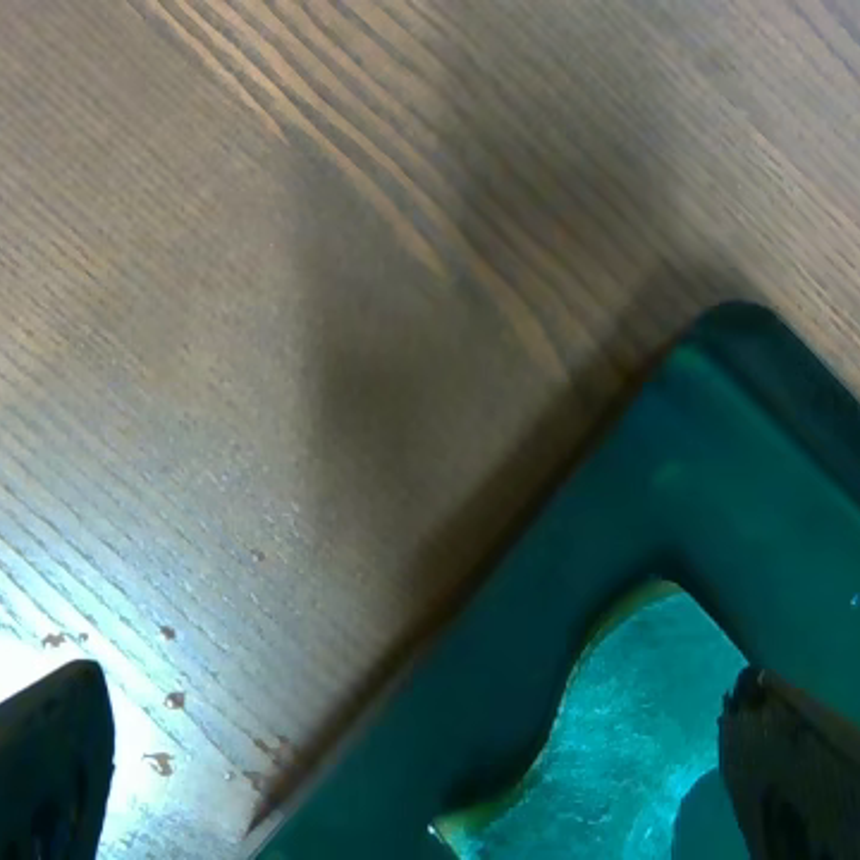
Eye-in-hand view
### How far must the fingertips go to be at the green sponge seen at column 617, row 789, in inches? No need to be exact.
The gap is 7 in.

